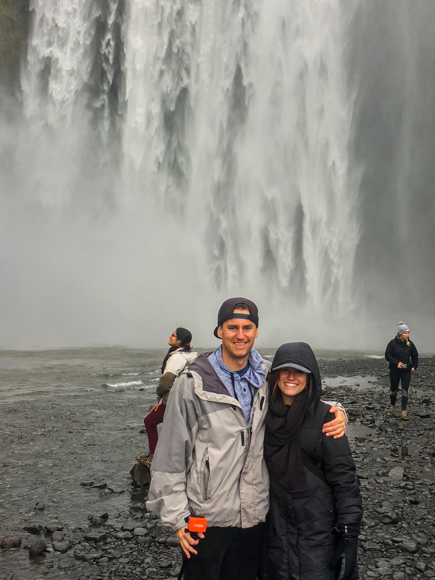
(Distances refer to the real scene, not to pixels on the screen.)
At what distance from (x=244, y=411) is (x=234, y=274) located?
103 feet

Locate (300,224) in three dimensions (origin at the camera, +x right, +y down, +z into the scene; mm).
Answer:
(5023, -3961, 34294)

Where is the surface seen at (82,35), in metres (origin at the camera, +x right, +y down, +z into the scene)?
(-8.90, -16.94, 37.92)

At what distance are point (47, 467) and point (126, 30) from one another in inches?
1351

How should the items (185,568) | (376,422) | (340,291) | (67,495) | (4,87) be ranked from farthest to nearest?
1. (4,87)
2. (340,291)
3. (376,422)
4. (67,495)
5. (185,568)

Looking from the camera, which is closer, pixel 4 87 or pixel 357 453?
pixel 357 453

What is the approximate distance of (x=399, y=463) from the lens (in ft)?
28.8

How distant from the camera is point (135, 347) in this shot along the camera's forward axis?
1053 inches

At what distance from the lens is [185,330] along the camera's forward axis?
683 cm

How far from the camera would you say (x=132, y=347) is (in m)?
26.7

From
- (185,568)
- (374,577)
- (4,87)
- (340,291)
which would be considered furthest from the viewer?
(4,87)

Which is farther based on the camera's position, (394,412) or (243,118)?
(243,118)

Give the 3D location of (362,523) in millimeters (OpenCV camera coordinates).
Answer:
(1640, 2601, 6563)

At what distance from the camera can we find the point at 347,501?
3.15 m

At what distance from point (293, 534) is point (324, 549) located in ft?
0.61

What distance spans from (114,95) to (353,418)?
31.9 m

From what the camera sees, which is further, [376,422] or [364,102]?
[364,102]

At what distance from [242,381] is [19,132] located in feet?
127

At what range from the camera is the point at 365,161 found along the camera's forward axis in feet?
116

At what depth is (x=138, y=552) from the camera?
600 cm

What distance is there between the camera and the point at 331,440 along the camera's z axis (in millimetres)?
3182

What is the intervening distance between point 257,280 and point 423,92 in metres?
15.8

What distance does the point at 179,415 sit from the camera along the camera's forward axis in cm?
320
